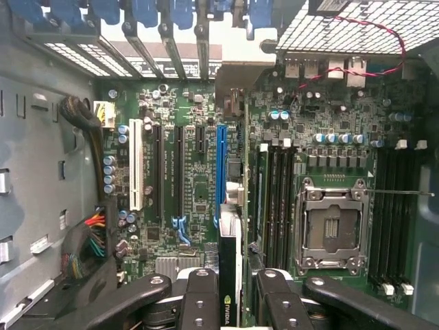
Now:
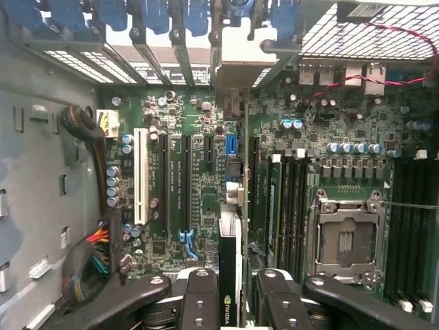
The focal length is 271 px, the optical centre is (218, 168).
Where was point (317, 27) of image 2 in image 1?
[296, 21]
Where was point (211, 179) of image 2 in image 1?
[203, 167]
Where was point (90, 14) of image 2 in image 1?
[86, 9]
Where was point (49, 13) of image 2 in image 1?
[48, 8]
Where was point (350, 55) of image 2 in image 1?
[332, 49]
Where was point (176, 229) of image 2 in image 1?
[169, 215]
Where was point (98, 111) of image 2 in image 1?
[95, 103]
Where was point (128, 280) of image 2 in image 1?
[124, 264]
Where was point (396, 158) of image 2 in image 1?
[379, 148]
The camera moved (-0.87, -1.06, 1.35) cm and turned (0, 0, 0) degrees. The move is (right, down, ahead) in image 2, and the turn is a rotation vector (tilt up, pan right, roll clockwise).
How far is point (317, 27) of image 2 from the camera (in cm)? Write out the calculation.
Same point in image 1: (296, 21)
Lens distortion: small
With the camera's turn undone = (296, 21) rotated by (0, 0, 0) degrees = (296, 21)
Shift in x = 296 − 317 = -21 px
Pixels from centre = 296 − 218 = 78 px
Depth = (focal length × move right − pixels from centre × move ahead) / shift = (271 × (-0.87) − 78 × 1.35) / (-21) = (-235.77 − 105.3) / (-21) = -341.07 / (-21) = 16.2 cm
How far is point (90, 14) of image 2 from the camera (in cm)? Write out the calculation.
Same point in image 1: (86, 9)
Lens distortion: small
With the camera's turn undone = (86, 9) rotated by (0, 0, 0) degrees = (86, 9)
Shift in y = 9 − 14 = -5 px, too small to triangulate
Depth ≈ 13.2 cm
